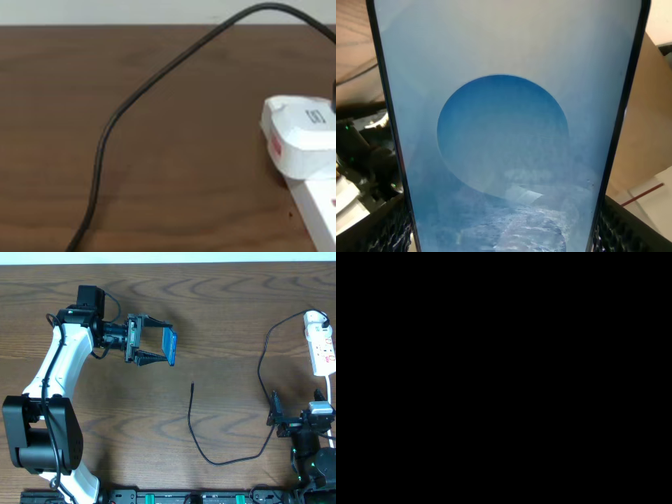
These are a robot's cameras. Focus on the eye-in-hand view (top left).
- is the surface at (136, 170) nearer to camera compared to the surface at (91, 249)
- no
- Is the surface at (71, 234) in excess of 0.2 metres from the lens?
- yes
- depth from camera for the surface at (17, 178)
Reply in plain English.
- Looks like 0.37 metres.
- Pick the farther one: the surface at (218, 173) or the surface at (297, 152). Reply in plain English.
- The surface at (218, 173), it's more distant.
